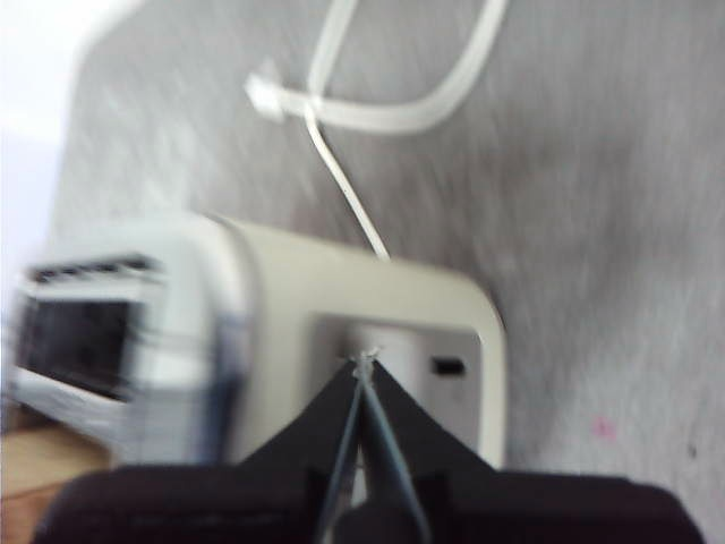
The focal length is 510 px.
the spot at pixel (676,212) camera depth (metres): 0.233
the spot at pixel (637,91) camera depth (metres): 0.254
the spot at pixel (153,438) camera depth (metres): 0.159
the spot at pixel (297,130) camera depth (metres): 0.443
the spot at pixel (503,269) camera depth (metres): 0.288
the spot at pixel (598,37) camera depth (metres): 0.272
